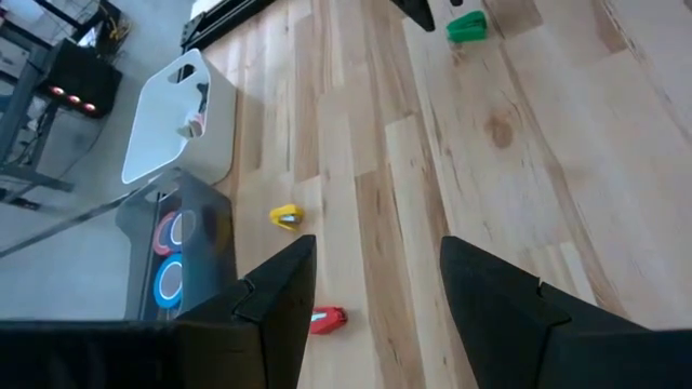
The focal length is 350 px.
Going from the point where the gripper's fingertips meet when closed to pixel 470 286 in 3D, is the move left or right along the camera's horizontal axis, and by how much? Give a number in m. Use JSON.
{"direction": "right", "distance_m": 0.019}

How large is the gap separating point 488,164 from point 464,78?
0.341 feet

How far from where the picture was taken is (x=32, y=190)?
3.326m

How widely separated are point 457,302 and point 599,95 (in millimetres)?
289

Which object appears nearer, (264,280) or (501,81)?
(264,280)

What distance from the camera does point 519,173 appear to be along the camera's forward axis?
299 millimetres

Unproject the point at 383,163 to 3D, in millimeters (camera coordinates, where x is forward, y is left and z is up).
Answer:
(374, -37, 36)

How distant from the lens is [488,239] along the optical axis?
29.3cm

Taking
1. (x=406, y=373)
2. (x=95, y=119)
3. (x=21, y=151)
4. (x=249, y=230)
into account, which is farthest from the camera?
(x=95, y=119)

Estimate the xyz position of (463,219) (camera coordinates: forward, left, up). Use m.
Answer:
(0.309, -0.102, -0.020)

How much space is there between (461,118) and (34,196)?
171.46 inches

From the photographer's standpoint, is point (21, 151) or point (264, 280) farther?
point (21, 151)

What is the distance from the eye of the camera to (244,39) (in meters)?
0.618

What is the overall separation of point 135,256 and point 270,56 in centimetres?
35.7

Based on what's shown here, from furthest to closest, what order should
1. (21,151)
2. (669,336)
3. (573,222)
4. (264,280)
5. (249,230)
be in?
(21,151)
(249,230)
(573,222)
(264,280)
(669,336)

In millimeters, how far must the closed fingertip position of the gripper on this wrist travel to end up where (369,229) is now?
245

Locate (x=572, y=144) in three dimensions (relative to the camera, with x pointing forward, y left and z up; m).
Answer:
(0.286, -0.184, 0.044)

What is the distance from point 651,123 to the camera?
262mm

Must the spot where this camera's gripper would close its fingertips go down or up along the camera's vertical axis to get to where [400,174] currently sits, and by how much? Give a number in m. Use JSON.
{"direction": "up", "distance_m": 0.043}

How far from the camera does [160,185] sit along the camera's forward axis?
1.467 feet

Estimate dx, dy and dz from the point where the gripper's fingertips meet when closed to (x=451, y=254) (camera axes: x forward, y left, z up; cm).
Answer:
(-1.5, -1.8, 0.4)

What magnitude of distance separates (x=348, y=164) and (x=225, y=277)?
0.198 meters

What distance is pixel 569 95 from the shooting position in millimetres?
301

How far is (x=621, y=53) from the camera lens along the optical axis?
29.1 centimetres

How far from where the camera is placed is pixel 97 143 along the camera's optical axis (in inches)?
121.66

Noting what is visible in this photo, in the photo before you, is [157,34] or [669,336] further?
[157,34]

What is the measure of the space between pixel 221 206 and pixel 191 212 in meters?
0.042
